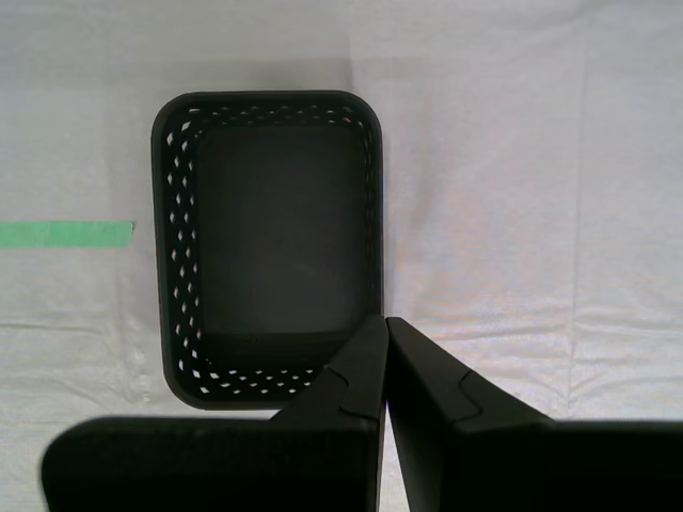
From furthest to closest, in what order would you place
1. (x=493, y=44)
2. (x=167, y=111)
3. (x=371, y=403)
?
(x=493, y=44) > (x=167, y=111) > (x=371, y=403)

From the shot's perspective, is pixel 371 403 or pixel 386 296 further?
pixel 386 296

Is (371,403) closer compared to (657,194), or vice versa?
(371,403)

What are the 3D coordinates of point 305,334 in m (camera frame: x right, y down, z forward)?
(-0.032, 0.057, 0.311)

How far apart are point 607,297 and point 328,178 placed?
0.229 metres

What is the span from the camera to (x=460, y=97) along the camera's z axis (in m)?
0.296

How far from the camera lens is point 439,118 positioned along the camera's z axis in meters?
0.298

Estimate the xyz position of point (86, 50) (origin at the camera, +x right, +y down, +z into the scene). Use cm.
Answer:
(-18.5, -14.8, 29.1)

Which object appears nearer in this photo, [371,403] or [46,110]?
[371,403]

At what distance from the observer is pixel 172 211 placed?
0.261 m

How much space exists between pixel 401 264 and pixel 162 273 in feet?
0.533

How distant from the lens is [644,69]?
0.970ft

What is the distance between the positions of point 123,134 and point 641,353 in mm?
423

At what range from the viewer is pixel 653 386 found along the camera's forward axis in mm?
322

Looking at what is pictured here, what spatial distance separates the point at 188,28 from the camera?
0.951 ft

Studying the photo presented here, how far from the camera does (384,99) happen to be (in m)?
0.296

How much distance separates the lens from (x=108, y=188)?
0.301m

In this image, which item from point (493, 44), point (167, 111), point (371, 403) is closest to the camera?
point (371, 403)

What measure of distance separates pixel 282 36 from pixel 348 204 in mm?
127

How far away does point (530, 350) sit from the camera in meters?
0.316

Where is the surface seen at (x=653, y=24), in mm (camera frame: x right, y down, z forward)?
(216, -167, 292)

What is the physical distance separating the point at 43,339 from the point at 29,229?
3.28 inches

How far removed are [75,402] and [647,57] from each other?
1.628 ft
